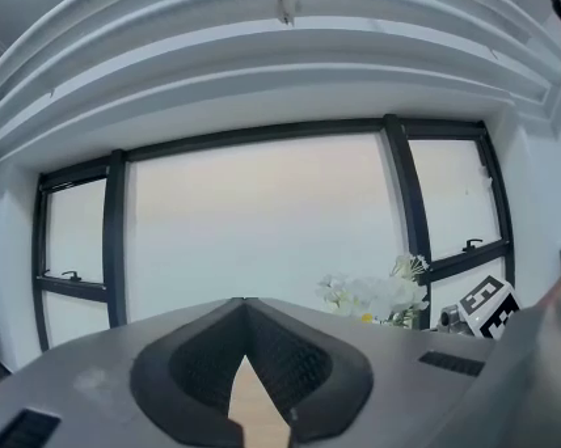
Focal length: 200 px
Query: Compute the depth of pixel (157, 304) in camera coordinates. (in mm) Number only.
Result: 904
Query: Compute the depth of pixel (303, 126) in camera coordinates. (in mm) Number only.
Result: 995
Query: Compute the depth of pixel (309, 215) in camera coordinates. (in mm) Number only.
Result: 998
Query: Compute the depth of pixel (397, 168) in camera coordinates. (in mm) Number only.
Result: 1004
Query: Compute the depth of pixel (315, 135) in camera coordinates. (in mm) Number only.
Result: 1033
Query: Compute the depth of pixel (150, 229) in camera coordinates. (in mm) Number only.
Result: 932
